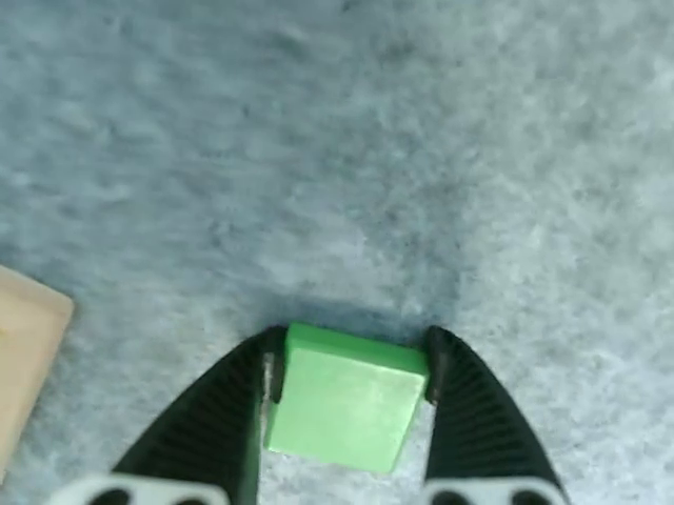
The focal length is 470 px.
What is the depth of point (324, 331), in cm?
11.1
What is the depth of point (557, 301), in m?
0.111
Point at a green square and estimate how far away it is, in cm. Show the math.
Pixel: (344, 410)
Edges: (283, 386), (413, 415)
Apparent size = √((413 - 283)² + (415 - 386)²) = 133 px
Actual size ≈ 3.0 cm
Distance = focal length × actual size / apparent size = 470 × 3.0 / 133 = 10.6 cm
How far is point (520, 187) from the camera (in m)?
0.100
